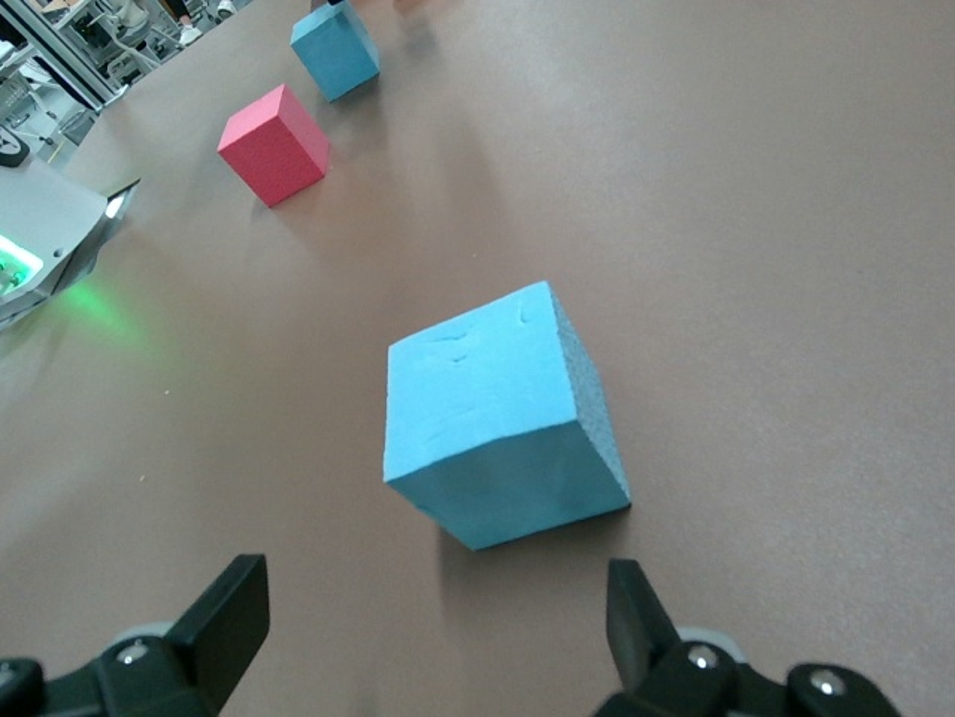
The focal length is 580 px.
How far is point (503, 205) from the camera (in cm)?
33.7
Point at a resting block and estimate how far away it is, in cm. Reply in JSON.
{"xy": [502, 448], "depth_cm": 16.8}
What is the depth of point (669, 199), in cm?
27.8
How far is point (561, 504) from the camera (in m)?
0.193
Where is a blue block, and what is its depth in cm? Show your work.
Pixel: (333, 45)
Opposite edges: (307, 68), (364, 30)
Apparent span = √((364 - 307)² + (68 - 30)²) = 69 px
Physical span ≈ 6.6 cm
Distance from the camera = focal length · physical span / apparent span = 580 · 6.6 / 69 = 55.5 cm
